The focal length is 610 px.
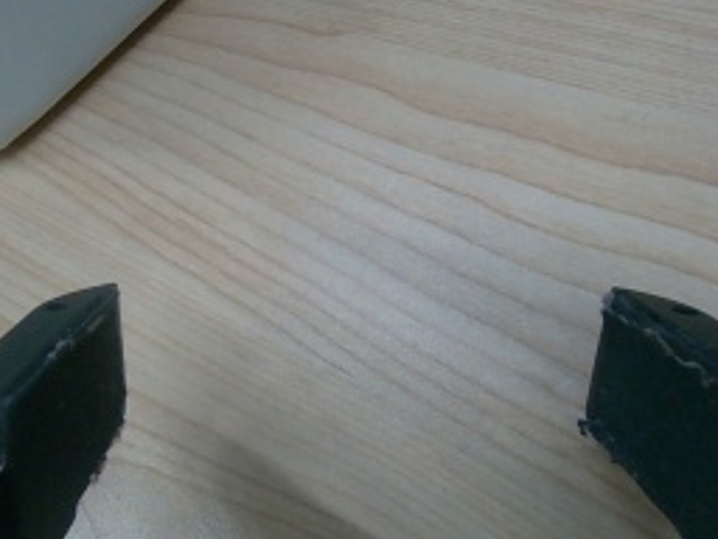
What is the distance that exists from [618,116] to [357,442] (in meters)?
0.09

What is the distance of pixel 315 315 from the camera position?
0.13 m

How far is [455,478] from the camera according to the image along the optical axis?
104 mm

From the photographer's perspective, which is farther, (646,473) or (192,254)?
(192,254)

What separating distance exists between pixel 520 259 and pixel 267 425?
0.195 feet

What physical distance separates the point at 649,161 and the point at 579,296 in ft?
0.12

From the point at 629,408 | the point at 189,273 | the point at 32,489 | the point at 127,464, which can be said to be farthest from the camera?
the point at 189,273

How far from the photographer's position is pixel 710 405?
72 mm

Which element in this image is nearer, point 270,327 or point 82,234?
point 270,327

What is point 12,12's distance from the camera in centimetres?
15.7

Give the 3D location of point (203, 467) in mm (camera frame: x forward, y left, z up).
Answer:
(112, 30, -38)

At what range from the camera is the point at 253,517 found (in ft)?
0.34

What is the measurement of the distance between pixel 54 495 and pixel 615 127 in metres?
0.13

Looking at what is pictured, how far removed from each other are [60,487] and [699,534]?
76 millimetres

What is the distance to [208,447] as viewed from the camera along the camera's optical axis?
0.11 m

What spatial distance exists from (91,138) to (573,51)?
0.432 feet

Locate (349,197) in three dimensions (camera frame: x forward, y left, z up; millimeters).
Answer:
(142, 3, 16)

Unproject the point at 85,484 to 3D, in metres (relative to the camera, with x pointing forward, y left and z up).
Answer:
(0.078, 0.037, -0.029)

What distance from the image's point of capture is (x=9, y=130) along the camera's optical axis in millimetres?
170

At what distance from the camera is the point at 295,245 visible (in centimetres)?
13.7

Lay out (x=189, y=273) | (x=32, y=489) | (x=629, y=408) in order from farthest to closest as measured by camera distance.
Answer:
(x=189, y=273) > (x=629, y=408) > (x=32, y=489)

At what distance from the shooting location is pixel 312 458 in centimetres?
11.0

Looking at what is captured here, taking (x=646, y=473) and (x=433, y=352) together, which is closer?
(x=646, y=473)
